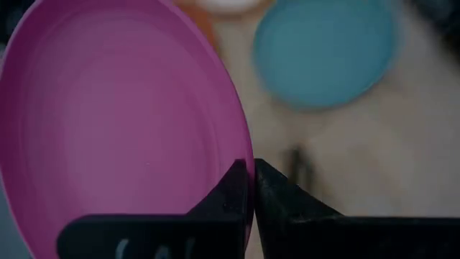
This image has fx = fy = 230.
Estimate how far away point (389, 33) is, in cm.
29.9
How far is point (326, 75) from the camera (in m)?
0.320
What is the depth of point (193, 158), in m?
0.135
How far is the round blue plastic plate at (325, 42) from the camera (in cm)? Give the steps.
Real span ≈ 18.6 cm
Edges: (254, 53), (392, 53)
Apparent span = 392 − 254 = 138 px
Depth = focal length × real span ÷ apparent span = 230 × 18.6 ÷ 138 = 31.0 cm
